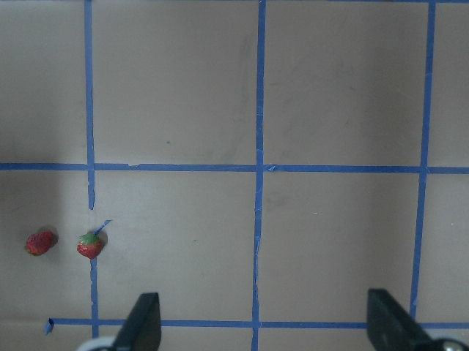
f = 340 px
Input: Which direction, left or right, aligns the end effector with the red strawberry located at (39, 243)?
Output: Left
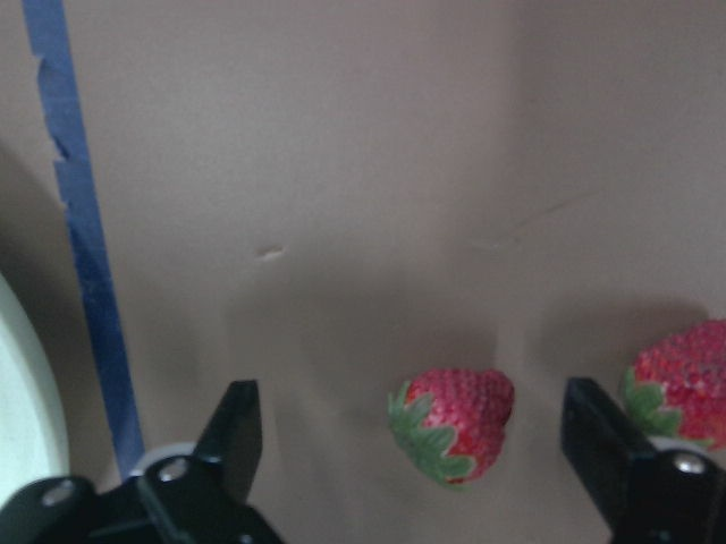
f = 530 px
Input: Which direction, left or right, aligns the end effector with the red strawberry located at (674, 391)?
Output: Right
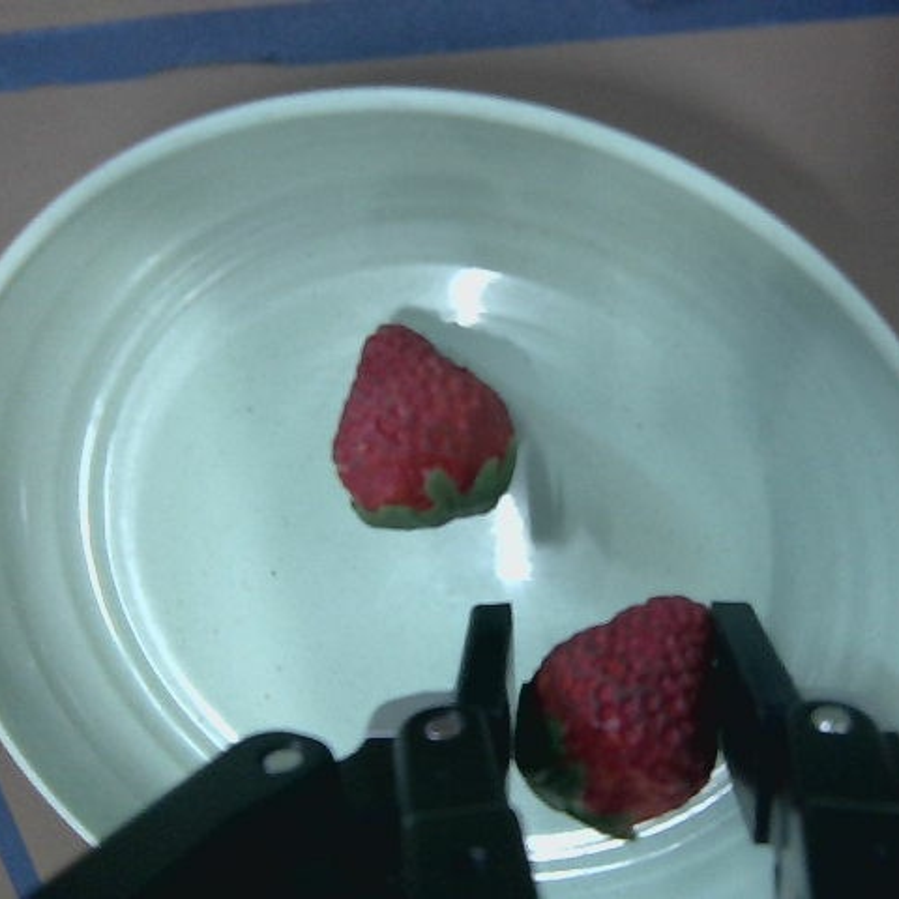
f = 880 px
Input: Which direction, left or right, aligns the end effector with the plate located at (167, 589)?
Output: Left
